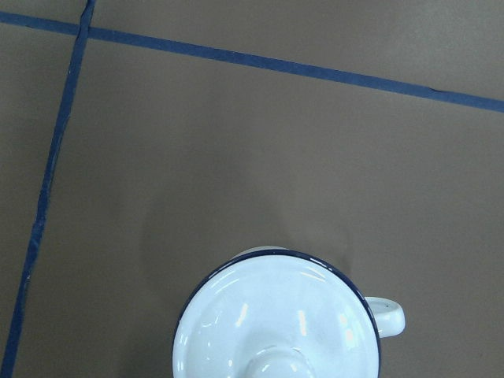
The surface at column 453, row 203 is 0 millimetres above the work surface.
